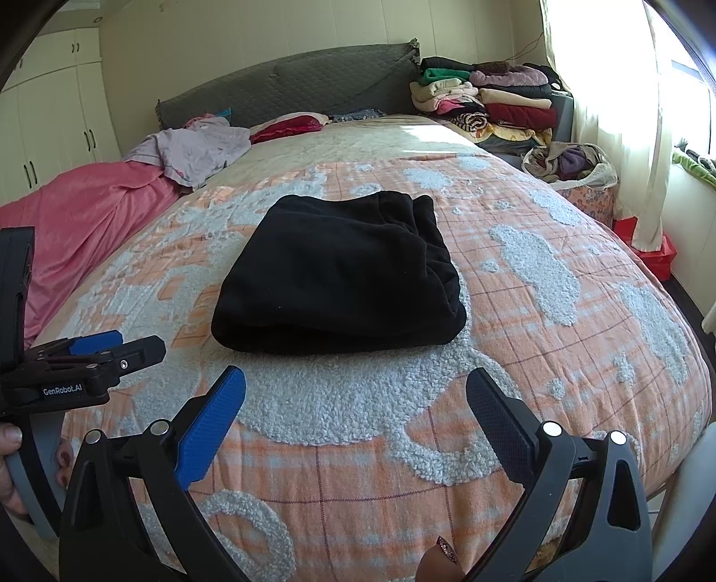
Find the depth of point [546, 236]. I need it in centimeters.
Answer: about 30 centimeters
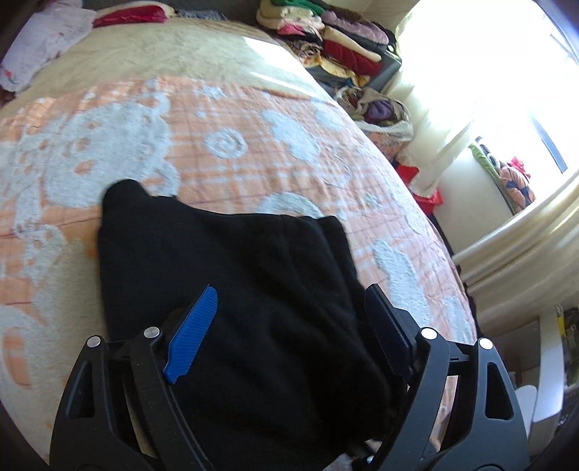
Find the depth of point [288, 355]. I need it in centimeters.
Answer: about 16 centimeters
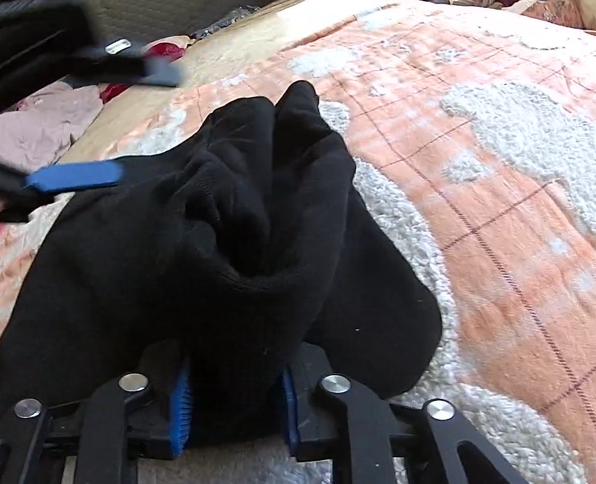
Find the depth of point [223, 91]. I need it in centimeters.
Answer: about 50 centimeters
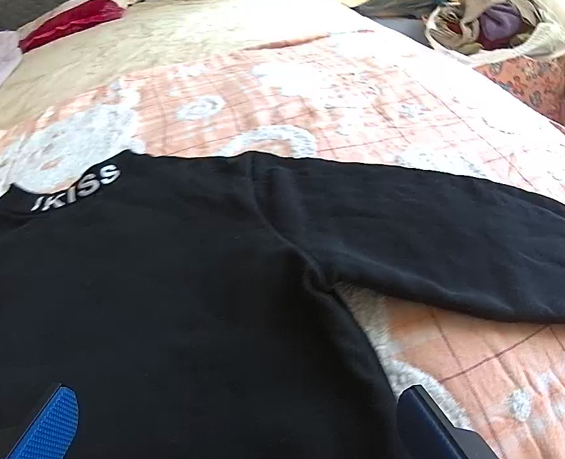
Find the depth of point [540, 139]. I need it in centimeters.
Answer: about 36 centimeters
